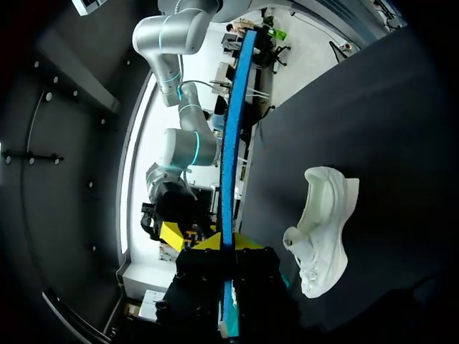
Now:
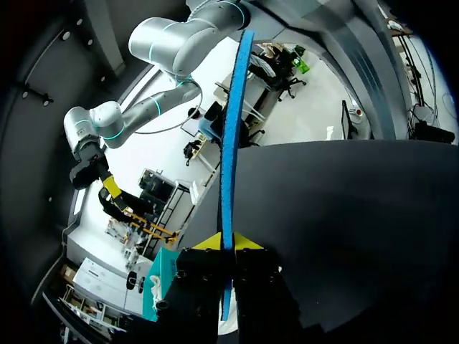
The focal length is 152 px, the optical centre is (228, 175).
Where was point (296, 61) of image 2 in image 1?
[271, 31]
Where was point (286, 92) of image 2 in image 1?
[277, 62]
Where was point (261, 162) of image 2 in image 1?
[290, 114]
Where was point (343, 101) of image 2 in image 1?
[331, 42]
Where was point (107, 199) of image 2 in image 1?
[151, 225]
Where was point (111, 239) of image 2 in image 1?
[167, 264]
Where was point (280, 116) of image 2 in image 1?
[282, 86]
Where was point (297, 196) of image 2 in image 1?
[337, 117]
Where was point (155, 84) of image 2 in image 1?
[154, 106]
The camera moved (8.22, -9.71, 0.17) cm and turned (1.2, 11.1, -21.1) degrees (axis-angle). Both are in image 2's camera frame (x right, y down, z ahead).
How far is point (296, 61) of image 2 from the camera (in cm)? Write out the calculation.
Match in image 1: (271, 31)
Lens distortion: too large to triangulate
Depth by eye ≈ 218.4 cm
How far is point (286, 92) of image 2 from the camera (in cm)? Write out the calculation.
Match in image 1: (277, 62)
Lens distortion: too large to triangulate
Depth by eye ≈ 262.6 cm
